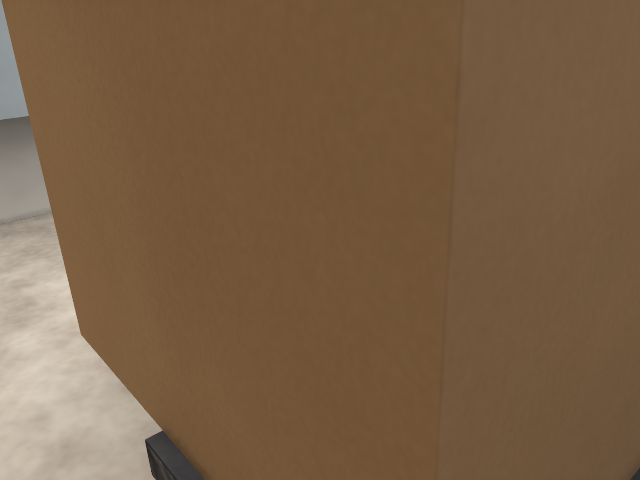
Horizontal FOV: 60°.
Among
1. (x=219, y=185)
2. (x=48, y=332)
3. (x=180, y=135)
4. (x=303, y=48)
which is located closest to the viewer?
(x=303, y=48)

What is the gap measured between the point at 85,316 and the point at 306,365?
0.504 meters

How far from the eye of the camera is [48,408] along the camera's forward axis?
1.668m

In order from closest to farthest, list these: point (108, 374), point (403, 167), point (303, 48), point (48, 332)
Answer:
point (403, 167) < point (303, 48) < point (108, 374) < point (48, 332)

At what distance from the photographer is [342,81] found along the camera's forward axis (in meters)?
0.231

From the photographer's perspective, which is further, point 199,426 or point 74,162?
point 74,162

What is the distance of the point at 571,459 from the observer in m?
0.378

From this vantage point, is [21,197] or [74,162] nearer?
[74,162]

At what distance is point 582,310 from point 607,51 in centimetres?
14.4

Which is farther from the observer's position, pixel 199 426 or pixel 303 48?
pixel 199 426

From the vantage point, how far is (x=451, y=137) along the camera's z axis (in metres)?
0.196

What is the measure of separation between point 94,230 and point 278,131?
374 mm

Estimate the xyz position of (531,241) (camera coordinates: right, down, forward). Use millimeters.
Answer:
(97, 1, 253)

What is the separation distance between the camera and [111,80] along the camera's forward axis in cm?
42.8

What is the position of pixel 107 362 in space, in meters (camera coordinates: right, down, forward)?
(-0.270, 0.155, 0.699)

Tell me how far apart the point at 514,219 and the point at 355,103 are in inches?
3.33

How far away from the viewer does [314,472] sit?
34.8 centimetres

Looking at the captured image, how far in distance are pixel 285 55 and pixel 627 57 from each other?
165mm

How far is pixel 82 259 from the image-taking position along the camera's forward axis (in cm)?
65.2

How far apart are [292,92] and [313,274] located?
0.092 m

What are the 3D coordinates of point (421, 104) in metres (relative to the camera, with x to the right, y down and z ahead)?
(0.037, -0.050, 0.203)

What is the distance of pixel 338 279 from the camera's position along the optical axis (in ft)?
0.892

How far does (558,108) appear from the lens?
23.6 centimetres
